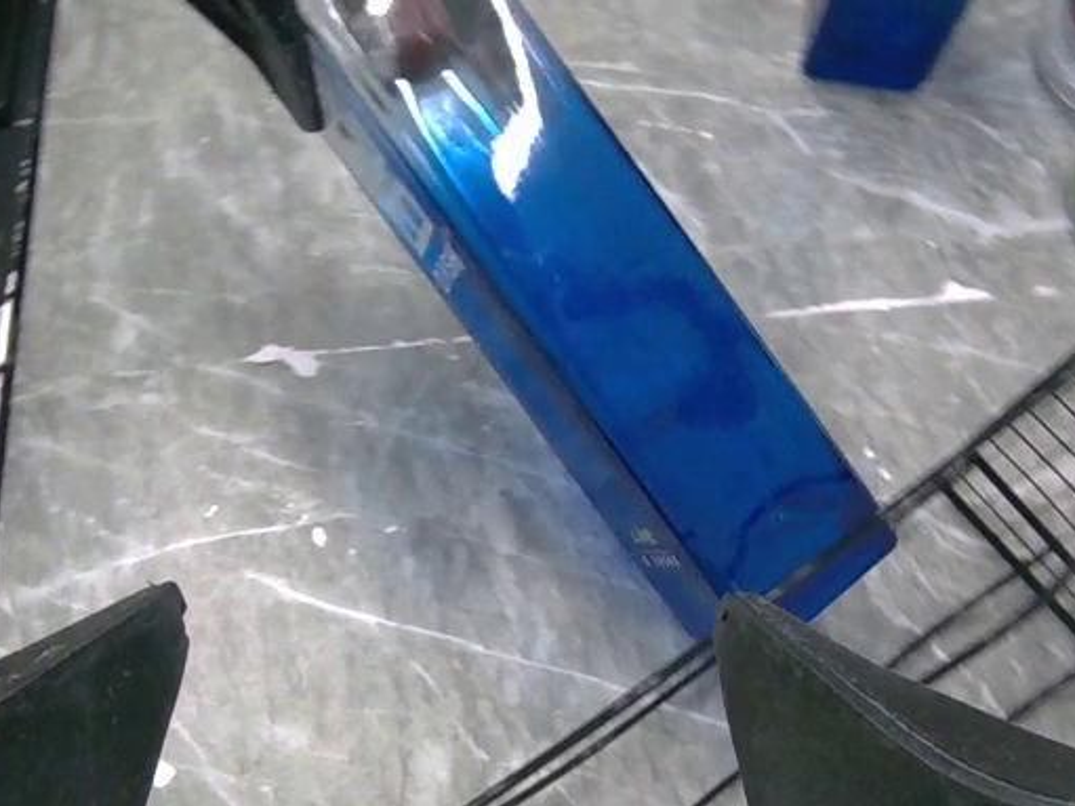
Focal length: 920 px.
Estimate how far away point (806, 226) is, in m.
0.414
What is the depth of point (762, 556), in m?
0.275
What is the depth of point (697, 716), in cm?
33.9
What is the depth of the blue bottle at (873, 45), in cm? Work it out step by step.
Real size ≈ 5.9 cm
Endpoints: (808, 45), (943, 45)
Size in the image = 943 − 808 = 135 px
Depth = focal length × real size ÷ size in the image = 920 × 5.9 ÷ 135 = 40.2 cm
